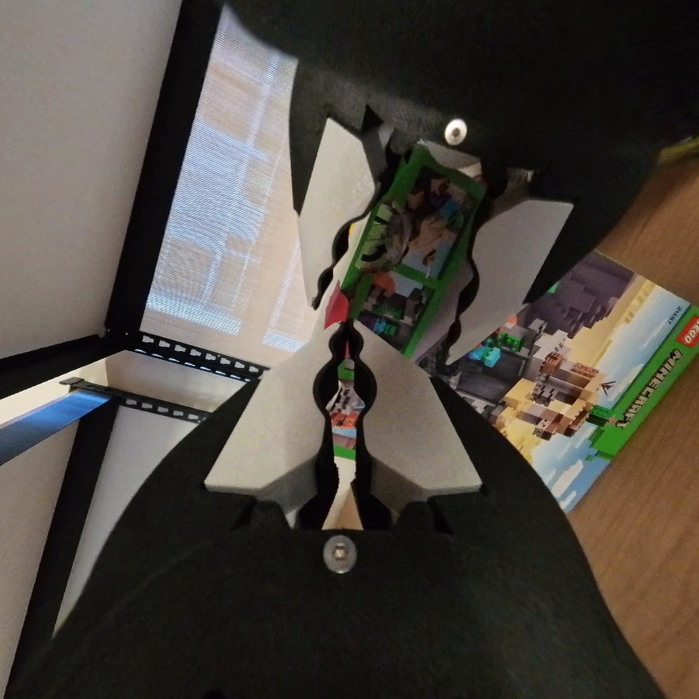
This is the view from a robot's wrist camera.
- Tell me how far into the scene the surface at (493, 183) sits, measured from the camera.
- 10.0 cm
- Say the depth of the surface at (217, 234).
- 56.9 cm
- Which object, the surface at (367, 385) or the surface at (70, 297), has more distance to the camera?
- the surface at (70, 297)
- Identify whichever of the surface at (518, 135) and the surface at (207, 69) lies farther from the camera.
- the surface at (207, 69)
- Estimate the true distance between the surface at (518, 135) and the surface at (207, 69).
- 67.7 cm
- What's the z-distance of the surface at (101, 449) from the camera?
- 59.8 cm
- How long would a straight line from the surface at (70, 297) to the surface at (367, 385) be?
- 55.6 cm
